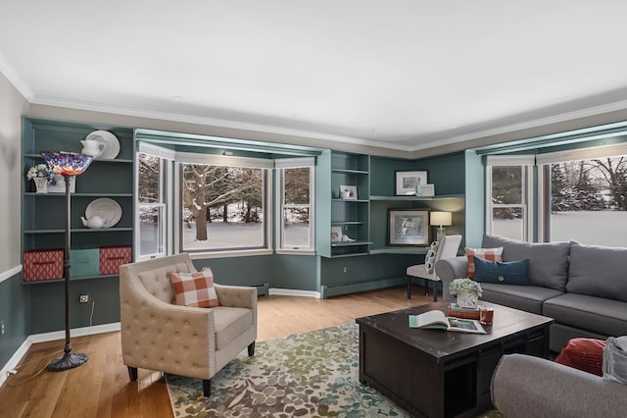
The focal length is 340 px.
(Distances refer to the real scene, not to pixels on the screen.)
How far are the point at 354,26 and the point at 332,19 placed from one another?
17cm

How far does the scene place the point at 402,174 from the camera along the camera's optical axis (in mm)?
5957

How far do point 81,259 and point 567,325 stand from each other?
4.66 metres

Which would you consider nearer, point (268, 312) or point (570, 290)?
point (570, 290)

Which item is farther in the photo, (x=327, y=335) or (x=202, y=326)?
(x=327, y=335)

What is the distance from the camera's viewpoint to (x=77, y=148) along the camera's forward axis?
142 inches

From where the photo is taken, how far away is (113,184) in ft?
12.4

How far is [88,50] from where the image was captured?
2449 millimetres

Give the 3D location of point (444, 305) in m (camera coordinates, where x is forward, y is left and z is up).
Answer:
(2.99, -1.16, -0.85)

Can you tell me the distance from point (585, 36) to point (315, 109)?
2.40m

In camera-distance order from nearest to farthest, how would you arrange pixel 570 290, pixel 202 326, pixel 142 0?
pixel 142 0
pixel 202 326
pixel 570 290

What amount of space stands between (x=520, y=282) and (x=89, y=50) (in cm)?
455

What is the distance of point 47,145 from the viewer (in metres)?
3.48

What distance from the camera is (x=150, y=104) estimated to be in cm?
362

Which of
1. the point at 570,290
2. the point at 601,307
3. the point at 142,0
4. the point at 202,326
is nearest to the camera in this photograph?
the point at 142,0

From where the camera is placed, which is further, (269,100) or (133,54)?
(269,100)

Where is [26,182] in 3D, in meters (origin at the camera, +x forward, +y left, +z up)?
(3.27, 2.76, 0.26)

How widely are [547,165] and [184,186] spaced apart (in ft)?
17.0

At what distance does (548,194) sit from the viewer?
15.9 ft

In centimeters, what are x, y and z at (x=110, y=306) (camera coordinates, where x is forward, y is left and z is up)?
(374, 225, -108)

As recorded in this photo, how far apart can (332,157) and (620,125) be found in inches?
135

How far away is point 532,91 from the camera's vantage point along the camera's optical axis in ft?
10.7

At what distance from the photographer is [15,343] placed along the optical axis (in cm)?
296
